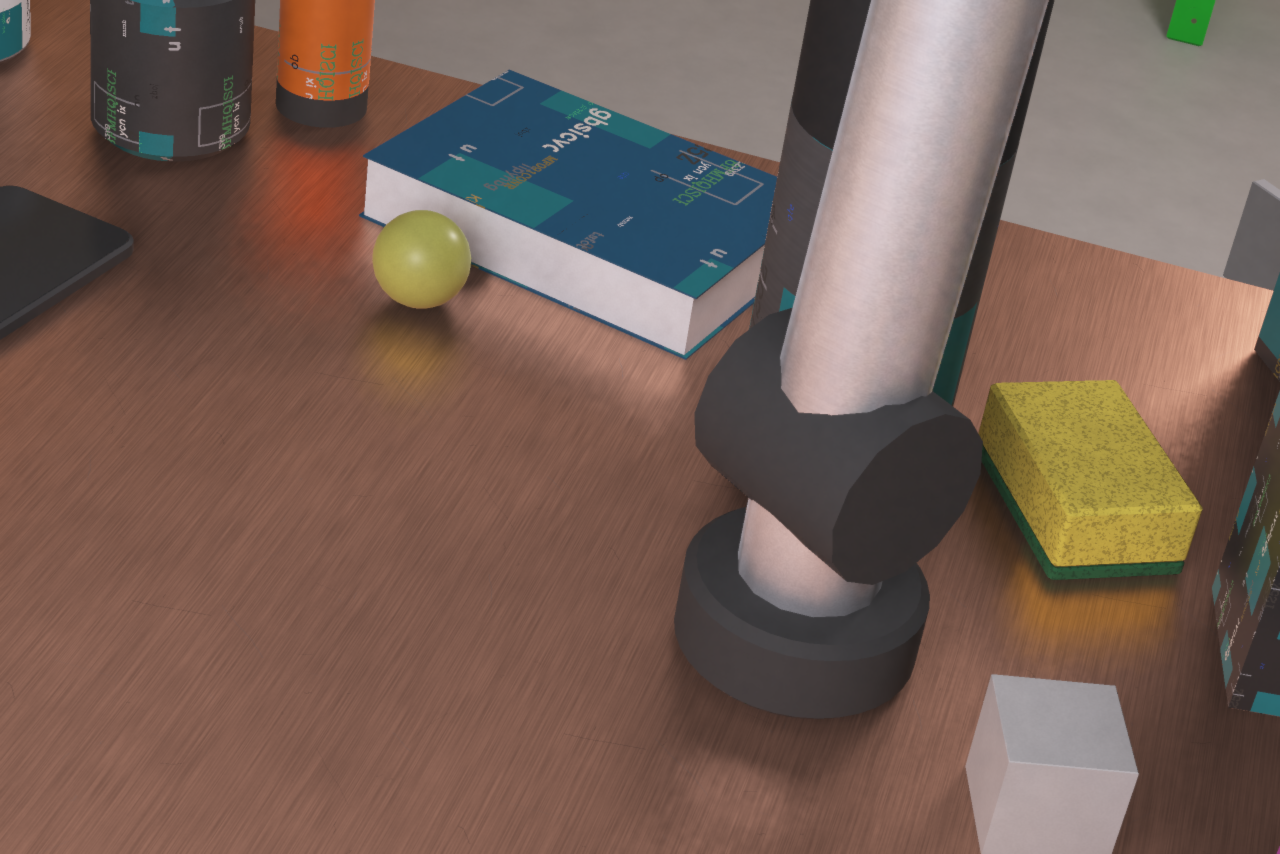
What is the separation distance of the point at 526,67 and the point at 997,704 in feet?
6.173

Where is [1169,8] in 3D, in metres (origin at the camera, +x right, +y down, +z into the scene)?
(0.664, -0.525, 2.965)

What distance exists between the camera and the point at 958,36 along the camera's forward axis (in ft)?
2.360

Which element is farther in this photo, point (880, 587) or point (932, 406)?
point (880, 587)

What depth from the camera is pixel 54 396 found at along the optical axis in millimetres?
948

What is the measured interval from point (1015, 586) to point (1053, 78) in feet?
6.278

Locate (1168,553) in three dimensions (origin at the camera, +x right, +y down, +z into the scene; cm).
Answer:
(21.0, 5.0, 93.9)

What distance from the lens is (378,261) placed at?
1017mm

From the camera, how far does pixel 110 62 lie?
1086 millimetres

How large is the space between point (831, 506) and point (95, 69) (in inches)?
19.08

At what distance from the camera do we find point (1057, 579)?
0.934 meters

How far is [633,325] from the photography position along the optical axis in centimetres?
103.9

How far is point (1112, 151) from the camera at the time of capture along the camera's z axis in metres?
2.619

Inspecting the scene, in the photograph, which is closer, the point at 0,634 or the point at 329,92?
the point at 0,634

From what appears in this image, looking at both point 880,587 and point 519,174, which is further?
point 519,174

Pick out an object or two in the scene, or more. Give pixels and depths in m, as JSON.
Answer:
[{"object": "book", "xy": [585, 208], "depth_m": 1.062}, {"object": "sponge", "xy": [1087, 480], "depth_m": 0.933}]

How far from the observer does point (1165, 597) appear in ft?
3.068

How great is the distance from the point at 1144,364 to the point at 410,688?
413 millimetres
